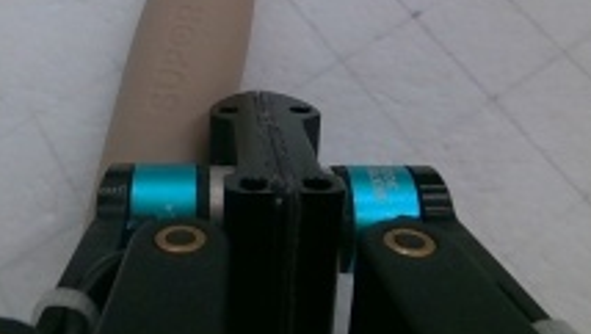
Q: From the viewpoint of this shot, is the tan utensil handle at pixel (189, 31) under 15cm away?
A: Yes.
Q: From the viewpoint of this shot, is the point at (556, 67) under 20cm away?
A: Yes.
Q: From the viewpoint of this shot, is the point at (352, 34) under 20cm away?
A: Yes.
Q: From the viewpoint of this shot, is the point at (374, 191) under 4cm away?
A: No.
Q: From the viewpoint of this shot, is the point at (144, 280) under 3cm away?
A: No.
Q: From the viewpoint of this shot, is the point at (506, 23) under 8cm away?
A: No.
Q: quick q: the point at (75, 194) under 20cm from the cam?
A: Yes.
Q: What distance is there between the point at (274, 299) and the point at (374, 191)? A rough figure will do.
A: 2cm.
